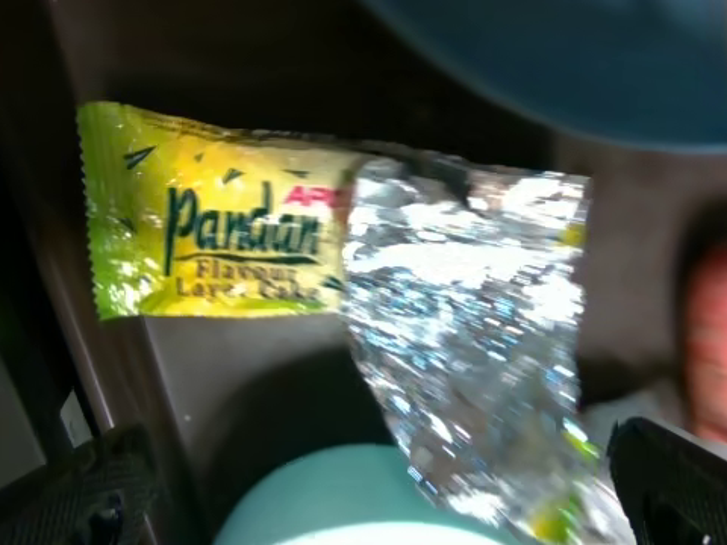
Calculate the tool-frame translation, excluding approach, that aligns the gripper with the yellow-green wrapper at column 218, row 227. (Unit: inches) Left: 1.6 inches, up: 1.1 inches
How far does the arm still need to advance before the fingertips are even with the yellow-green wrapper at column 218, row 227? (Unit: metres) 0.048 metres
